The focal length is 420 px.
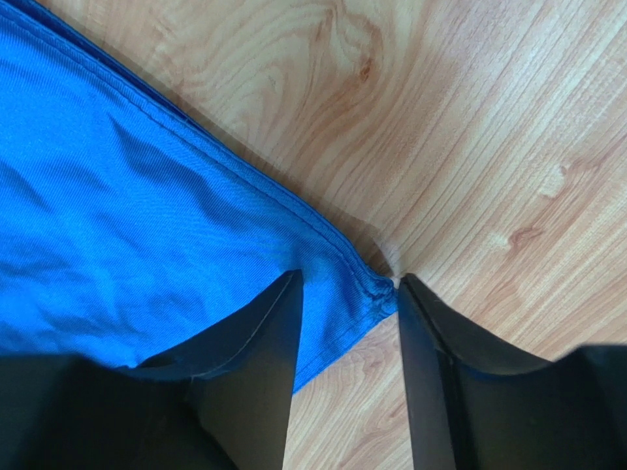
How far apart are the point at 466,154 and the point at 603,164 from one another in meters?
0.042

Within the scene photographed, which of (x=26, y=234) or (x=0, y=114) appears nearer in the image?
(x=0, y=114)

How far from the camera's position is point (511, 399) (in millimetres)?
45

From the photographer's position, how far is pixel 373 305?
0.516 ft

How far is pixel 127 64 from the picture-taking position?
127 mm

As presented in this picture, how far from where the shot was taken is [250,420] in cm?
7.6

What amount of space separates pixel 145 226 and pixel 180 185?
0.023m

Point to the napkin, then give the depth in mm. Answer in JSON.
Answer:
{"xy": [84, 215], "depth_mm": 156}

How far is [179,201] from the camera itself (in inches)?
5.70

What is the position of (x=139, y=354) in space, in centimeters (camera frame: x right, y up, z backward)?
(-7.7, -5.3, -19.3)

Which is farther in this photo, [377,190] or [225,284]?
[225,284]

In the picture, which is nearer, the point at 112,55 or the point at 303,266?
the point at 112,55

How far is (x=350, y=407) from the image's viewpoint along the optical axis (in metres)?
0.195

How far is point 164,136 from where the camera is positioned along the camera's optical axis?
0.442 feet

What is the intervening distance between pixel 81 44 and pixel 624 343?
8.62 inches

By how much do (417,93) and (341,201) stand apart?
42 mm

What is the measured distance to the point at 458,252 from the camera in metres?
0.144

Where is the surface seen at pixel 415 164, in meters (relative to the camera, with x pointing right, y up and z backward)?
(0.032, 0.022, -0.130)
